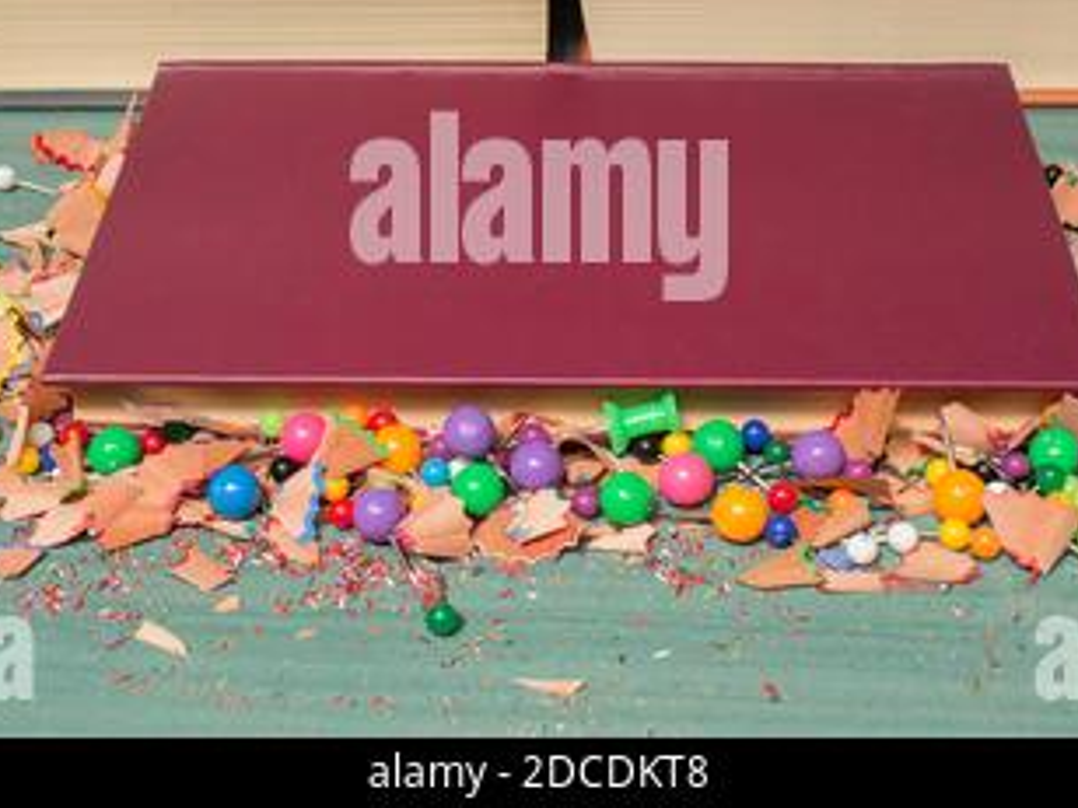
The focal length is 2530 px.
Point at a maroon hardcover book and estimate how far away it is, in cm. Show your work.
Location: (586, 232)
Edge pixels: (103, 232), (1058, 232)
Span in pixels = 1058 − 103 = 955 px
True span ≈ 17.3 cm
Depth = focal length × true span / span in pixels = 2530 × 17.3 / 955 = 45.8 cm
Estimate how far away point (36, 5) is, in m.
0.504
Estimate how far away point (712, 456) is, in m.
0.430
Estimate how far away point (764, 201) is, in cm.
46.4
